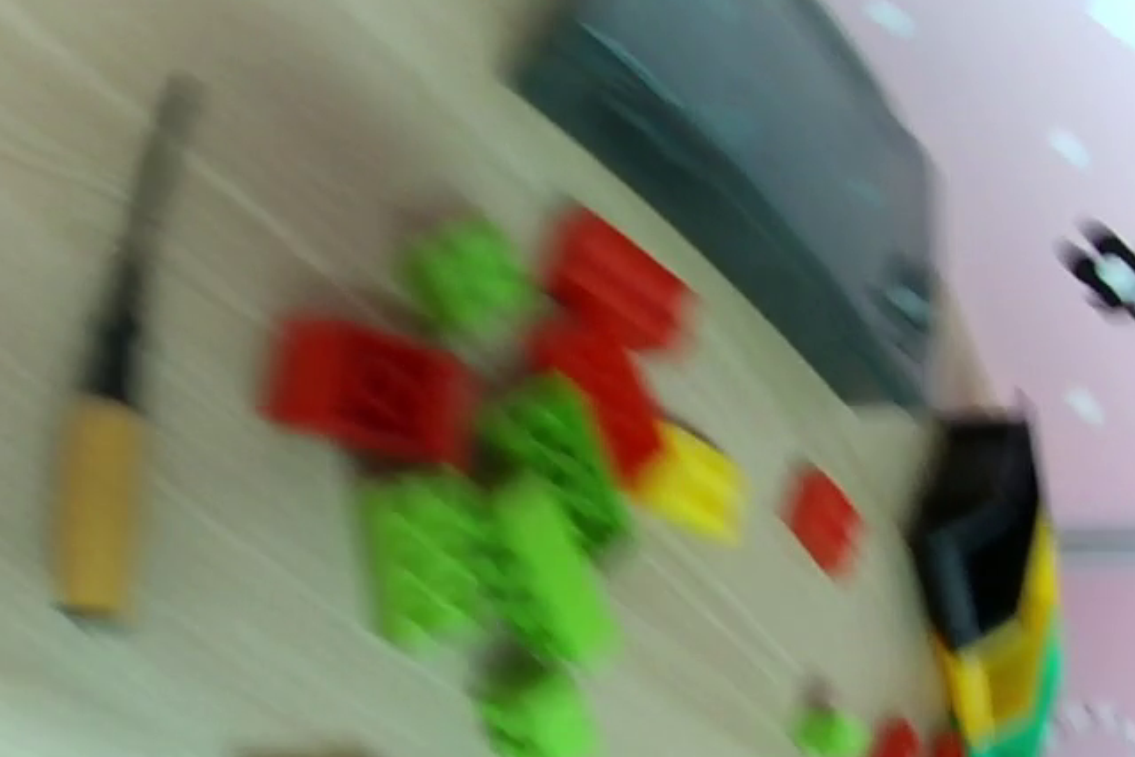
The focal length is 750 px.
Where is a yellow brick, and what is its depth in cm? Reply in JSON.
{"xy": [690, 486], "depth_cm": 29.3}
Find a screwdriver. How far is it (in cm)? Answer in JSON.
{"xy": [100, 456], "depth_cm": 16.4}
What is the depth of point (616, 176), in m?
0.304
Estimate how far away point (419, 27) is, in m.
0.245
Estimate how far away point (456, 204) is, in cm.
25.5
